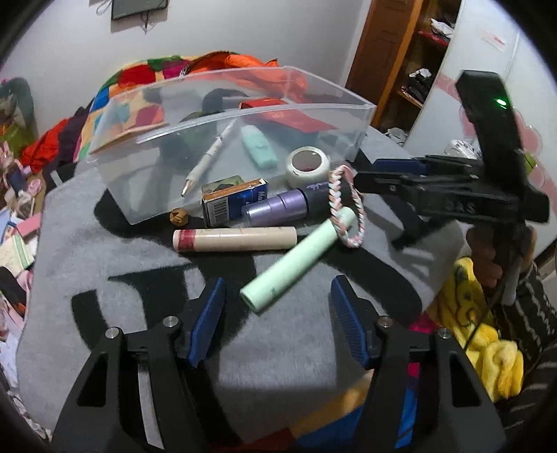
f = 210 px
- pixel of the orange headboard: not in this picture
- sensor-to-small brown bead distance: 14.6 cm
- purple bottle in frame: true
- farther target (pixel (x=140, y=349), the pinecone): not in view
